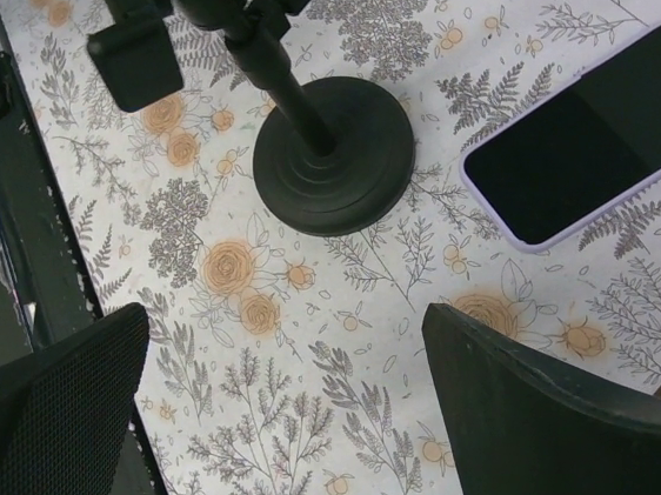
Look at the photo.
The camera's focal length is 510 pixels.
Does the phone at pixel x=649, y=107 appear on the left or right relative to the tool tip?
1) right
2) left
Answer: 1
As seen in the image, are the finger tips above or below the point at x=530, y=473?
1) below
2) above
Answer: 2
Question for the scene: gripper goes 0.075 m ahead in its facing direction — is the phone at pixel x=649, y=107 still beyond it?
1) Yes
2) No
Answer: 1
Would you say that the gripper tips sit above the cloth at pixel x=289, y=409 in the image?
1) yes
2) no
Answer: 1
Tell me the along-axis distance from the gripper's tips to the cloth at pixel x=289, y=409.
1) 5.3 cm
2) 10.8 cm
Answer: 1
